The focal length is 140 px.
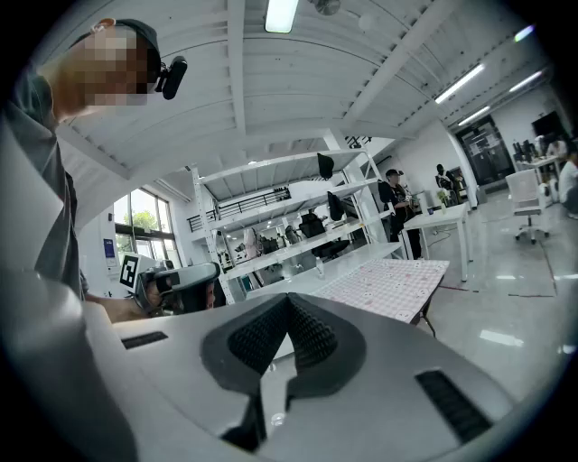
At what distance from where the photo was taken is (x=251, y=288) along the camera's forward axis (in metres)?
2.940

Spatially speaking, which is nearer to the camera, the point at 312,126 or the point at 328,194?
the point at 328,194

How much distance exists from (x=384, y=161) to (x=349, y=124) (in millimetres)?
3047

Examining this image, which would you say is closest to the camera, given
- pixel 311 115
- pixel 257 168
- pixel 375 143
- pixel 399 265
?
pixel 399 265

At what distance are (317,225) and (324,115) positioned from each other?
6.458 ft

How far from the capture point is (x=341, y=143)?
1.955 metres

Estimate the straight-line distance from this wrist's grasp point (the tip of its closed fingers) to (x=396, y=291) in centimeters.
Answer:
83.3

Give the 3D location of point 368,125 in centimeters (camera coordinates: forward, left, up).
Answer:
(226.0, -166.9, 220.5)

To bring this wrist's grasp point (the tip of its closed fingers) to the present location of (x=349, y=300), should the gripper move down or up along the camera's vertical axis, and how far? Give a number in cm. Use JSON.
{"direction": "down", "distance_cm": 38.3}

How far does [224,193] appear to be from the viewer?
1.461 meters

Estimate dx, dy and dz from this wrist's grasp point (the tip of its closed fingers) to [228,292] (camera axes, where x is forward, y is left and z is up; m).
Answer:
(0.855, 0.471, -0.450)

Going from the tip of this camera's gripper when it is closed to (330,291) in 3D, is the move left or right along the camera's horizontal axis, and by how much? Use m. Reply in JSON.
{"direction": "right", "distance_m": 0.303}

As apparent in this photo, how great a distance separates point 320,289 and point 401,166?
16.284 ft

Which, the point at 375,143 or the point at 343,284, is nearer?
the point at 343,284

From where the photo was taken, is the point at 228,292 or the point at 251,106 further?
the point at 251,106

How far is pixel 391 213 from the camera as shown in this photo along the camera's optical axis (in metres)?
1.388

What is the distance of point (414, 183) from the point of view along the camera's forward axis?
130.46 inches

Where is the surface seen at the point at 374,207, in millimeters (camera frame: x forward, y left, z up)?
(1872, -1288, 320)

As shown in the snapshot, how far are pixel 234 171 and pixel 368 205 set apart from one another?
184.0cm

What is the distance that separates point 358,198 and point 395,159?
11.620ft

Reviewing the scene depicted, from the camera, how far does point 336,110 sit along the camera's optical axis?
1.848 m

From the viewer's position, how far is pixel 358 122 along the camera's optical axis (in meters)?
2.177

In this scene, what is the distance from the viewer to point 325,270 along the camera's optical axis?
1465 millimetres

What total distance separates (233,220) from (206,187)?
1.617ft

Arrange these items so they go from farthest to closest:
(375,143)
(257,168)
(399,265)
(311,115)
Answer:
(375,143)
(311,115)
(257,168)
(399,265)

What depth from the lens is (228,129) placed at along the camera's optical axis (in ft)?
5.111

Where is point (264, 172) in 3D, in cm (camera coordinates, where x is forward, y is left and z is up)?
(133.8, 26.6, 58.2)
